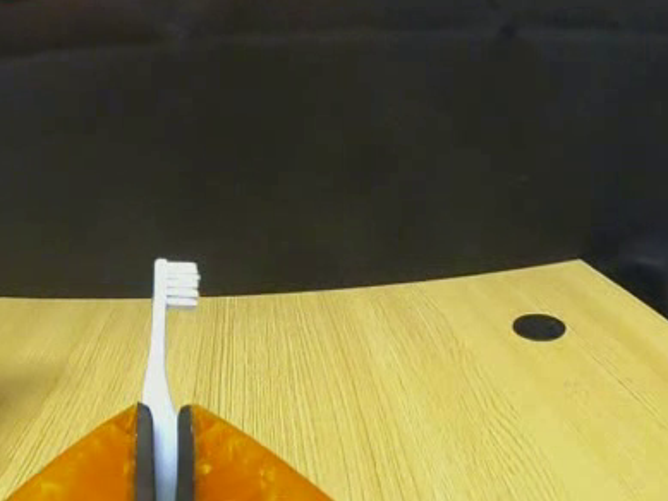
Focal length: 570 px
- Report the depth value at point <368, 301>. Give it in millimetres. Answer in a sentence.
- I'd estimate 553 millimeters.
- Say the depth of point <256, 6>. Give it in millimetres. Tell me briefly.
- Maybe 426 millimeters.
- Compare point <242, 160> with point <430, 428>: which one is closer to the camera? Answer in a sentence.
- Point <430, 428> is nearer the lens.
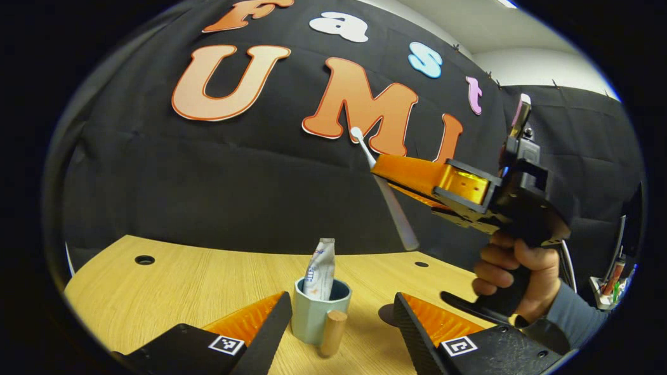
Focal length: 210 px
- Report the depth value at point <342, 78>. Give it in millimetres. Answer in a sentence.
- I'd estimate 567 millimeters.
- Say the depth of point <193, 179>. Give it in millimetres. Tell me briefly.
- Maybe 461 millimeters.
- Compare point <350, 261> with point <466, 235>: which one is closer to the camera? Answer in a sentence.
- Point <350, 261> is nearer the lens.
